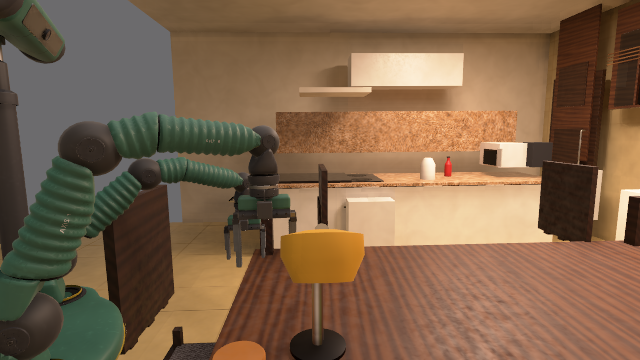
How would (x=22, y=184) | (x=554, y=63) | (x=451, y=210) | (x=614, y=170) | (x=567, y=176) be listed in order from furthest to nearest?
(x=554, y=63) → (x=614, y=170) → (x=451, y=210) → (x=567, y=176) → (x=22, y=184)

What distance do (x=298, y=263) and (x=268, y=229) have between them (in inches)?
51.85

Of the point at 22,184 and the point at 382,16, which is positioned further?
the point at 382,16

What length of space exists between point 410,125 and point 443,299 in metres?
3.578

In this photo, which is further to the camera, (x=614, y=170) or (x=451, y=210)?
(x=614, y=170)

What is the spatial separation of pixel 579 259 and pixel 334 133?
3.240 m

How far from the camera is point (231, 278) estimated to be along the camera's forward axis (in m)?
3.502

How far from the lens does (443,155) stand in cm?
574.1

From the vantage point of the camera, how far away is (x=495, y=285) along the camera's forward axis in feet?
5.055

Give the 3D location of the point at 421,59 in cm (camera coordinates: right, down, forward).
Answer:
(143.2, -170.0, 487.9)

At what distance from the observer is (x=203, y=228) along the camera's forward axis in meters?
5.352

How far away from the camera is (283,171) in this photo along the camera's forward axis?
565.8 cm

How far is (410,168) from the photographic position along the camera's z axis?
226.22 inches

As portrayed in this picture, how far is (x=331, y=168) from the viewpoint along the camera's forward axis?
5.686 m

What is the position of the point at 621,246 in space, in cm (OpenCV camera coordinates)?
(177.8, 39.2, 203.9)

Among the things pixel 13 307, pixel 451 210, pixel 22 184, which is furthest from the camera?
pixel 451 210

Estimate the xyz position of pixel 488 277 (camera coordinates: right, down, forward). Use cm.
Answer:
(79.2, 45.8, 162.5)

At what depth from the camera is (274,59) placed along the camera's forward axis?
5.412 m

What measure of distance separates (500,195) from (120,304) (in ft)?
13.426

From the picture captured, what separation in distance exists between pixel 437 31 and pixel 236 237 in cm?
562.1

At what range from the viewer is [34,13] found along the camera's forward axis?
24.00 inches

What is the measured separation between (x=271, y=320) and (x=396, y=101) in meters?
4.879
